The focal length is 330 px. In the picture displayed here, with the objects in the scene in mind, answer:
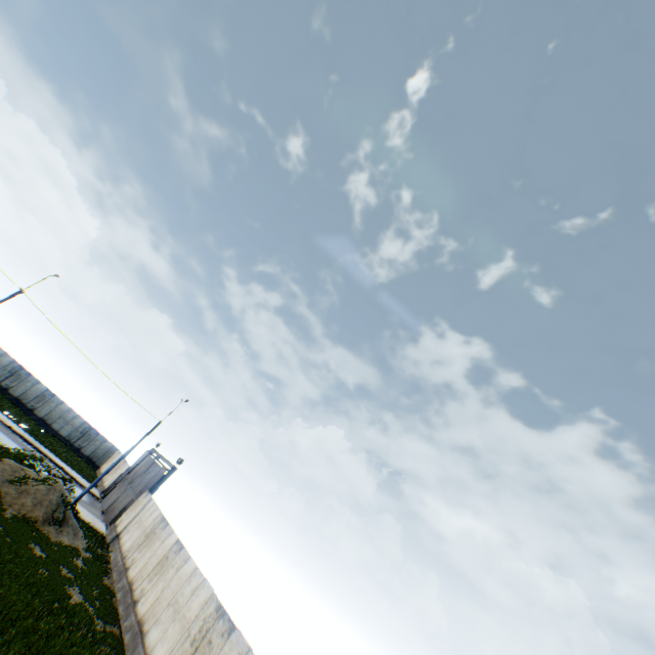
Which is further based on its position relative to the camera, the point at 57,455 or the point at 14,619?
the point at 57,455

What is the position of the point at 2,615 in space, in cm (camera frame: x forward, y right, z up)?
(969, -961, -852)

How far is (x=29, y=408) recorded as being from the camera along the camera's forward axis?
4031 cm

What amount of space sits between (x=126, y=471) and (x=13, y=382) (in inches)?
762

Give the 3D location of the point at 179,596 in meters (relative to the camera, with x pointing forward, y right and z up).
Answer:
(14.43, -6.52, -11.84)

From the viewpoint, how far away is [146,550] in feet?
63.2

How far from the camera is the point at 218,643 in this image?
11.4m

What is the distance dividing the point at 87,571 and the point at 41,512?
419cm

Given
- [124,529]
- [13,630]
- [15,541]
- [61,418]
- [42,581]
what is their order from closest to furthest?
[13,630]
[42,581]
[15,541]
[124,529]
[61,418]

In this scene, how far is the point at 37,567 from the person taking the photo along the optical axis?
43.5ft

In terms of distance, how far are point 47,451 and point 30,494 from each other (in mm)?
18012

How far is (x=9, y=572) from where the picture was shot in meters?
12.3

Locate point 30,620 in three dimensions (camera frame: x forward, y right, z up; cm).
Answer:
(1063, -965, -952)

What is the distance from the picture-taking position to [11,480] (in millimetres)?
17719

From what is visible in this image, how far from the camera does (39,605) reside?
1181 centimetres

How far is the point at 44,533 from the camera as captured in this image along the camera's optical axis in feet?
56.1

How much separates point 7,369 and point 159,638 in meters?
42.2

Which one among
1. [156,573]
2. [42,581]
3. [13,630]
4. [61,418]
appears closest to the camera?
[13,630]

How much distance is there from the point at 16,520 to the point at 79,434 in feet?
105

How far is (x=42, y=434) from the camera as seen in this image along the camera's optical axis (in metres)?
36.0

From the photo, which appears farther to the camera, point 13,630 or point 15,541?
point 15,541

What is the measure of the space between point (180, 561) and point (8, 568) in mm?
6752

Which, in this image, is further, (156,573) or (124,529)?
(124,529)
